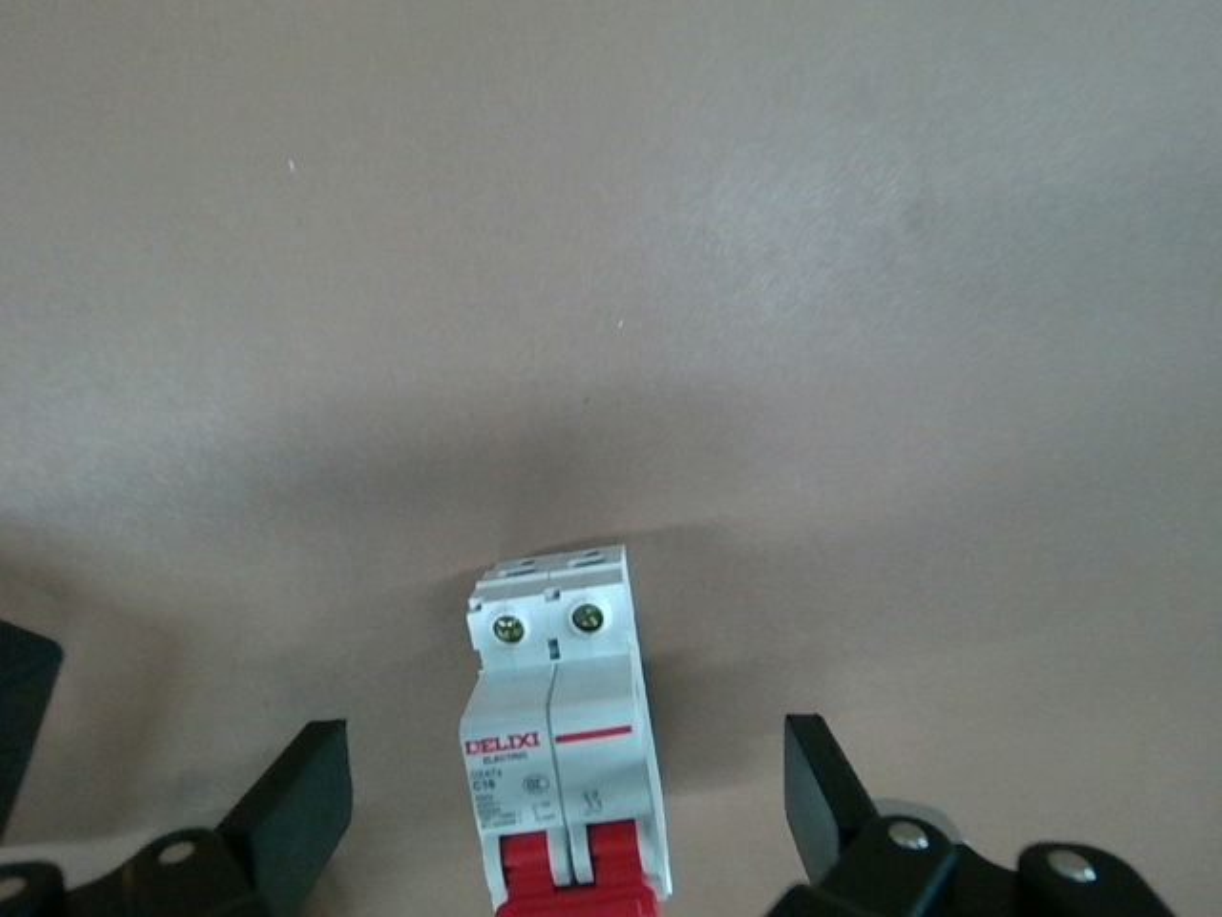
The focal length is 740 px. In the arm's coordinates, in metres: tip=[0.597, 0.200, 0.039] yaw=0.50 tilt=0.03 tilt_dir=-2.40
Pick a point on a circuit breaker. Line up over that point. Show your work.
Circuit breaker: pixel (564, 738)
Going straight down, the gripper lands at: (566, 730)
Gap right in the picture ≈ 0.001 m
Gap up in the picture ≈ 0.006 m
Picture right, in the arm's axes = (cos(yaw), sin(yaw)) = (cos(0.50), sin(0.50)) = (0.878, 0.479)
Picture up, in the arm's axes = (-sin(yaw), cos(yaw)) = (-0.479, 0.878)
Move = gap right × picture right + gap up × picture up = 0.001 × (0.878, 0.479) + 0.006 × (-0.479, 0.878) = (-0.002, 0.006) m
Target = tip + move = (0.597, 0.200) + (-0.002, 0.006) = (0.595, 0.206) m
Distance to move = √((-0.002)² + 0.006²) = 0.006 m
Lined up already (within 0.02 m)? 0.006 < 0.02, so yes
